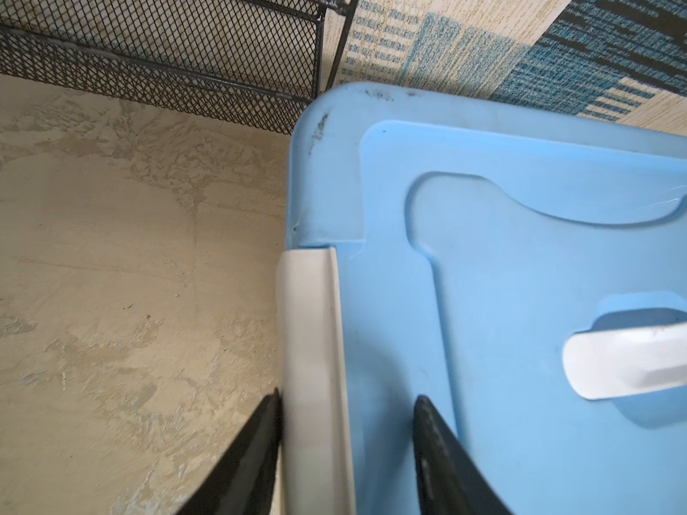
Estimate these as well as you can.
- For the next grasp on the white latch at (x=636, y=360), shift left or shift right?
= right
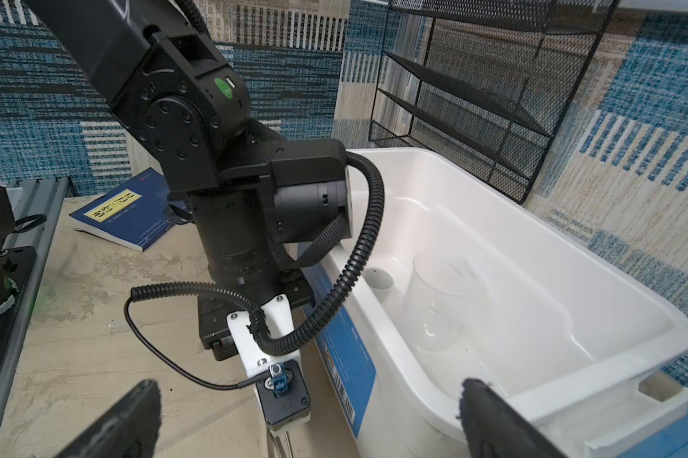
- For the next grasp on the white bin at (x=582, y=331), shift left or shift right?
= right
